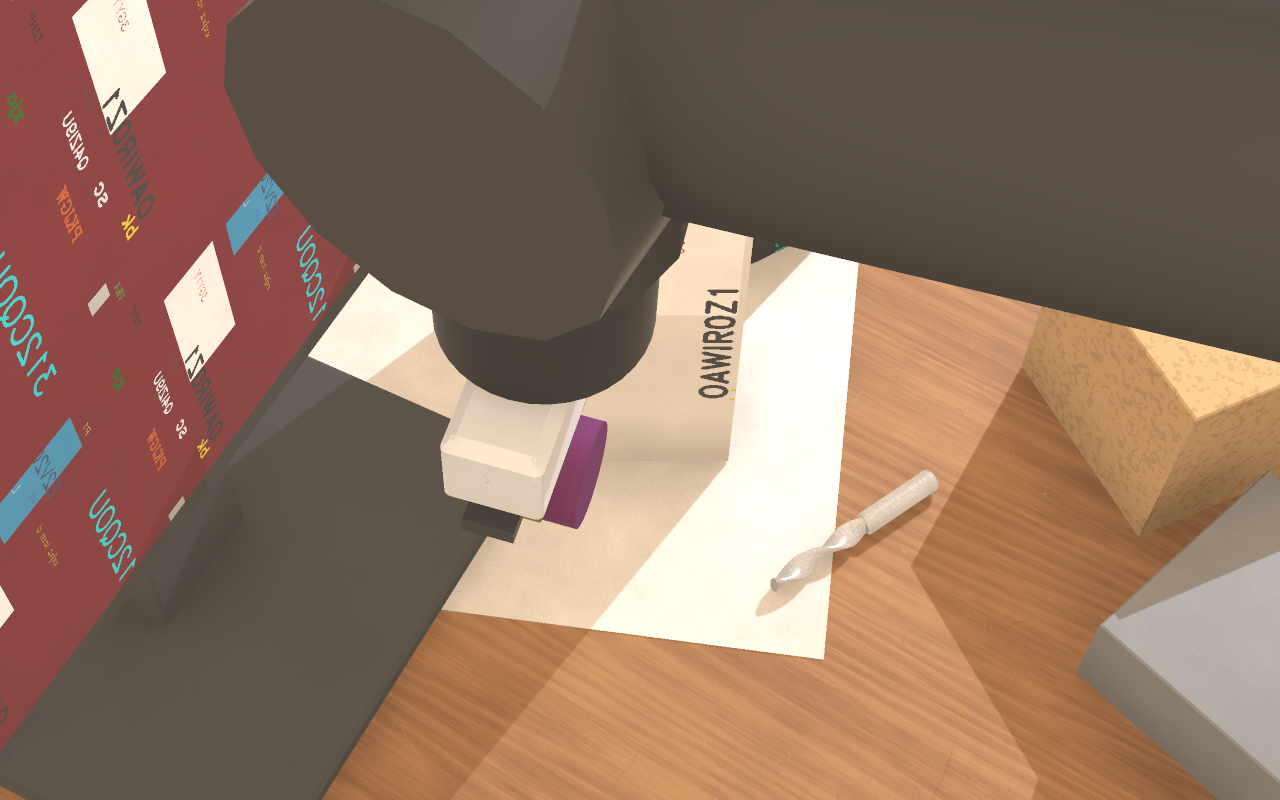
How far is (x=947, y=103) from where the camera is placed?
349 millimetres

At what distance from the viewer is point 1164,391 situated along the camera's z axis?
716 millimetres

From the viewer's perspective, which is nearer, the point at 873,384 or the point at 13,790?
the point at 13,790

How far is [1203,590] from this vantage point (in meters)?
0.716

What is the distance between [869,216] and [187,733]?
437 mm

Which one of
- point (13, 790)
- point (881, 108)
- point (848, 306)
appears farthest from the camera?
point (848, 306)

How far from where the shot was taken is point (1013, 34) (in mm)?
344

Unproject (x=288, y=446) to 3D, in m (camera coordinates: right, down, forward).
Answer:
(-0.148, 0.020, 0.782)

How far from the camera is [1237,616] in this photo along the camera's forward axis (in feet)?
2.328

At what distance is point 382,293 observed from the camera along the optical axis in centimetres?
84.0

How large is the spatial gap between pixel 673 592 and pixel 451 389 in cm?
13.8

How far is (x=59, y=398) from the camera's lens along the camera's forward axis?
1.882 feet

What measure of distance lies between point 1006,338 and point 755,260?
0.391 feet

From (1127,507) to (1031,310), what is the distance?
111 millimetres

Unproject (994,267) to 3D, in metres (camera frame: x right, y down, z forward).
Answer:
(0.070, -0.026, 0.363)

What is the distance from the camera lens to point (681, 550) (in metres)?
0.769

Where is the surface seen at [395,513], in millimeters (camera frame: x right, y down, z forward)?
(-101, 47, 765)

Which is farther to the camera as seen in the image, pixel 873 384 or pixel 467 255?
pixel 873 384

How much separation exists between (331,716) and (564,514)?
17.2 centimetres

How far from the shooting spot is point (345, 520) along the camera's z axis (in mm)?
762

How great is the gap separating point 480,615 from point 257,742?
0.102m

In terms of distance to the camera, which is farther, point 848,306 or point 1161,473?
point 848,306

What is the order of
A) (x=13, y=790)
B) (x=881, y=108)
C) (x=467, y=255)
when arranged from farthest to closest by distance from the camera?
(x=13, y=790), (x=467, y=255), (x=881, y=108)
